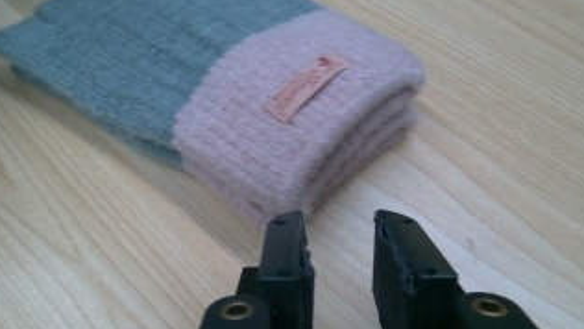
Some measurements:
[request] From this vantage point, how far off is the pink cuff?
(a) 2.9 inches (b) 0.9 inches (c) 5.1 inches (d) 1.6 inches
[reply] c
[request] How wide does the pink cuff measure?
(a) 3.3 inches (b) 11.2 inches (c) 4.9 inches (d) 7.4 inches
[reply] a
